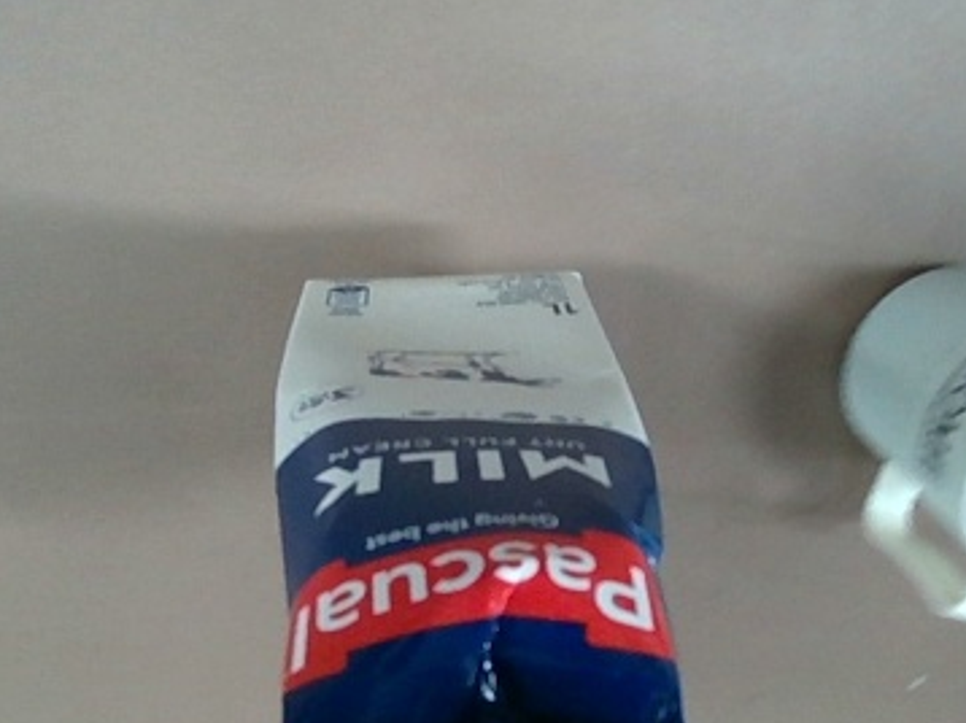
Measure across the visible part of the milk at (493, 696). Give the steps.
Real size ~ 4.7 cm
Edges: (285, 704), (682, 690)
Apparent size = sqrt((682 - 285)**2 + (704 - 690)**2) = 397 px
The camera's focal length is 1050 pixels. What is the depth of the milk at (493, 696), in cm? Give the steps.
Depth = focal length * real size / apparent size = 1050 * 4.7 / 397 = 12.4 cm
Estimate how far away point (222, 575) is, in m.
0.38
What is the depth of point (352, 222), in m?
0.33
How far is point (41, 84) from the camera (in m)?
0.30
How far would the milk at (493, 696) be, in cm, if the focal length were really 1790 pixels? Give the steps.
Depth = focal length * real size / apparent size = 1790 * 4.7 / 397 = 21.2 cm
